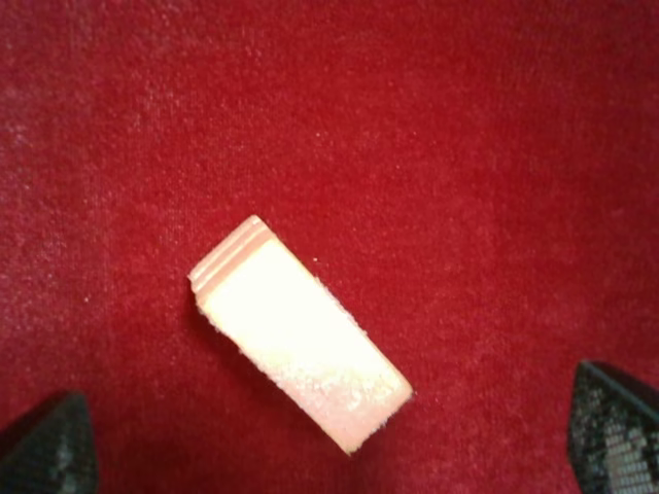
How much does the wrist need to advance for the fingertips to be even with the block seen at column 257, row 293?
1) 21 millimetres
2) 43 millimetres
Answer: 2)
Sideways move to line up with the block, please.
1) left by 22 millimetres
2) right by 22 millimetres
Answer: 1)
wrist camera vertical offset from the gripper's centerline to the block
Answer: up by 3 millimetres
